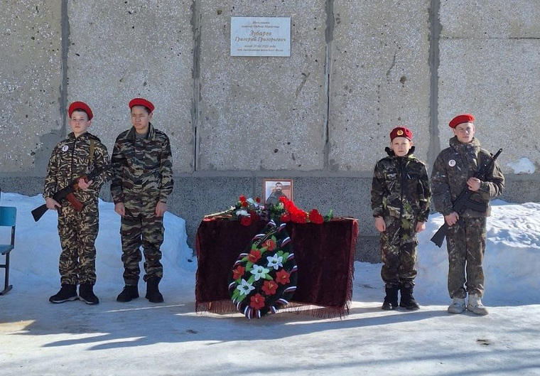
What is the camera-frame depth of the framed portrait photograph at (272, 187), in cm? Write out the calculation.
Opposite edges: (263, 190), (293, 190)
True span across the line of sight: about 26.4 cm
Span in the image = 293 - 263 = 30 px
Focal length: about 670 px
Depth = focal length * true span / span in the image = 670 * 26.4 / 30 = 589.6 cm
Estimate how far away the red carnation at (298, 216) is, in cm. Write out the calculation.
Opposite edges: (290, 216), (307, 216)
True span across the line of sight: about 14.4 cm
Span in the image = 307 - 290 = 17 px
Depth = focal length * true span / span in the image = 670 * 14.4 / 17 = 567.5 cm
